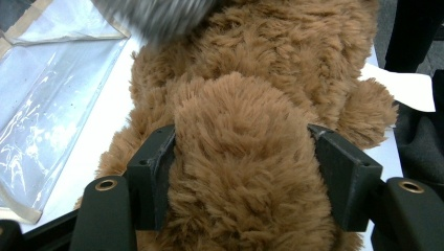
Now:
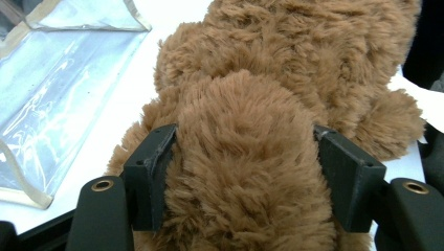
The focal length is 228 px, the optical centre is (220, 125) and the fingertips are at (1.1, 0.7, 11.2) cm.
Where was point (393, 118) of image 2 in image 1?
[363, 105]
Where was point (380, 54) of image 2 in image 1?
[353, 50]
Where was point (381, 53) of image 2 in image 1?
[354, 49]
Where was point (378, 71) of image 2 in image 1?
[352, 66]
